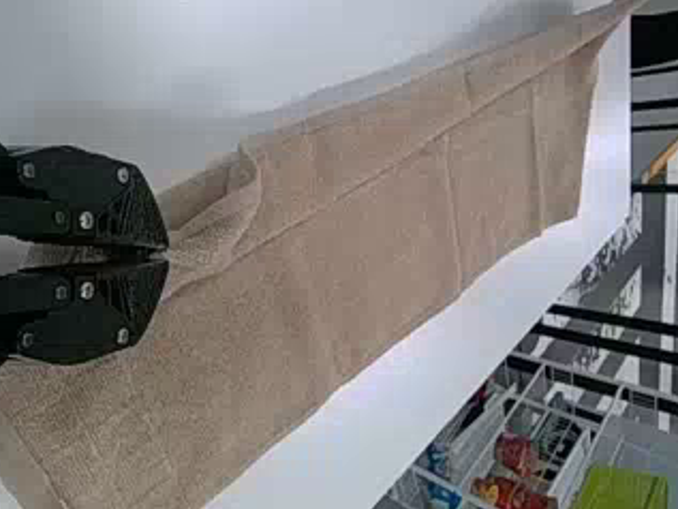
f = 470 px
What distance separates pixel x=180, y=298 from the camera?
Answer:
Roughly 27.7 cm
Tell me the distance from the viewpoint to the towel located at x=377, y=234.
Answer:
Roughly 39.9 cm
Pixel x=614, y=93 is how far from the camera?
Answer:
Roughly 79.1 cm
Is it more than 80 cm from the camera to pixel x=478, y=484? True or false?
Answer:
True
